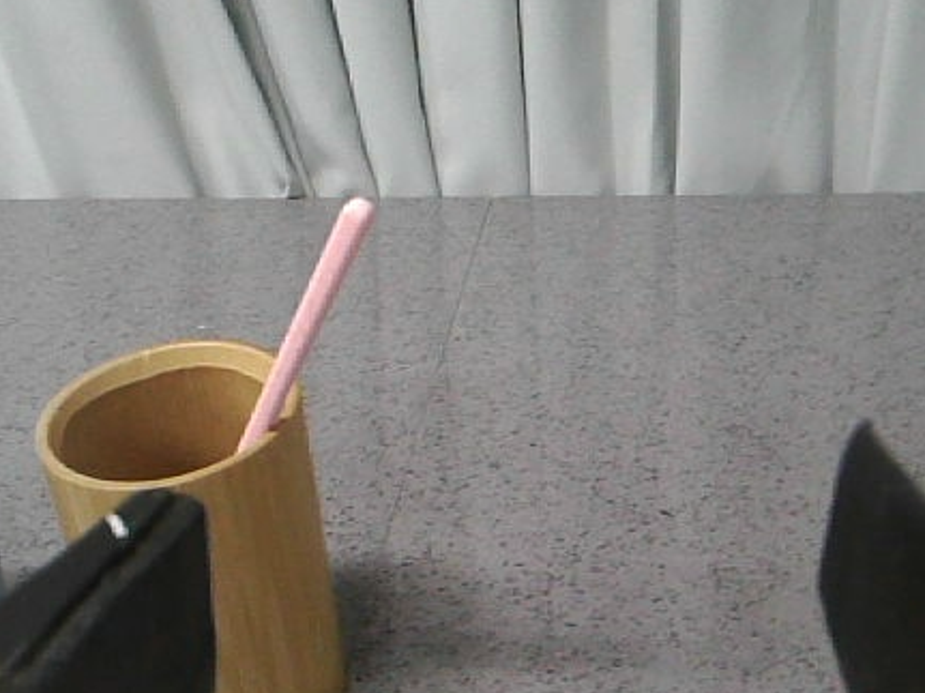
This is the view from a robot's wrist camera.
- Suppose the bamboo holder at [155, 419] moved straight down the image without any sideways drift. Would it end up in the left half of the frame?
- Yes.
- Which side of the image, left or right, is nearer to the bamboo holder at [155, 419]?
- Left.
